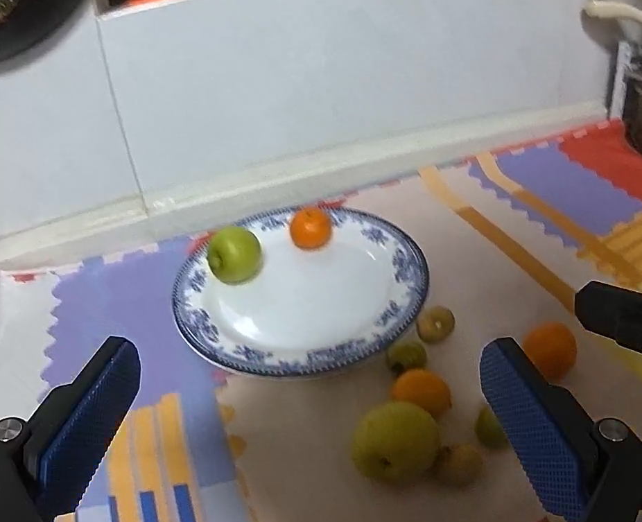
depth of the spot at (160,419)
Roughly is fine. 27cm
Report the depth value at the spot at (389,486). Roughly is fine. 22cm
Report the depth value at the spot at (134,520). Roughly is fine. 21cm
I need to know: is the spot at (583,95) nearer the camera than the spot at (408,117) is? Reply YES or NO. NO
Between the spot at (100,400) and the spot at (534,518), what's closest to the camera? the spot at (100,400)
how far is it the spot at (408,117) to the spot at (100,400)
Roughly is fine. 46cm
